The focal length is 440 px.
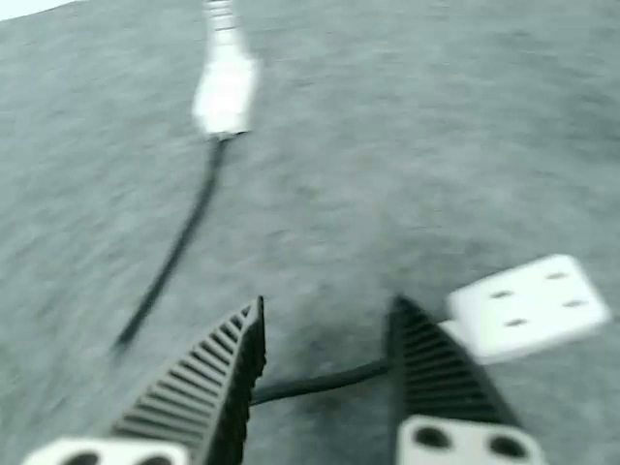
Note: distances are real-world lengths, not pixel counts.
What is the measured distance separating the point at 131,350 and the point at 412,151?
14.0 cm

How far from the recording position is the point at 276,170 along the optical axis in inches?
7.56

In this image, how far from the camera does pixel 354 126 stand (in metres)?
0.197

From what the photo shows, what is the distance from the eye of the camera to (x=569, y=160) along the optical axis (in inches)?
7.39

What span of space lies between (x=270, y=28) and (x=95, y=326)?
165 millimetres

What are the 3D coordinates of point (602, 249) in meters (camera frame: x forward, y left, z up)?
(0.171, -0.117, -0.008)

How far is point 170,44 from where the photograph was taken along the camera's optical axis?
0.767 feet

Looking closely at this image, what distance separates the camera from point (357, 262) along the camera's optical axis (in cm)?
17.5

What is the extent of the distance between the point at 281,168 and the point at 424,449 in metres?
0.136

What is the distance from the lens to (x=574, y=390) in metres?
0.154

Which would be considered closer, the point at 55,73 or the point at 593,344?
the point at 593,344

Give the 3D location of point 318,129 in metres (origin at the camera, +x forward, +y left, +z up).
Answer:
(0.198, -0.008, 0.045)

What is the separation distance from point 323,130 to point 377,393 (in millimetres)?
112

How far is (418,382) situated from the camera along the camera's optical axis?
0.312 feet

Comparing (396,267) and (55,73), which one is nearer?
(396,267)

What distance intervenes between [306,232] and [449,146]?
0.074 meters

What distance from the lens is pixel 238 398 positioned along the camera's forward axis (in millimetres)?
98

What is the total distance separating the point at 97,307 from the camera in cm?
17.5

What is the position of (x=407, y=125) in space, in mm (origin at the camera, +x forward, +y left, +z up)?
(197, -48, 46)

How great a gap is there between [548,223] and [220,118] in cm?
14.7
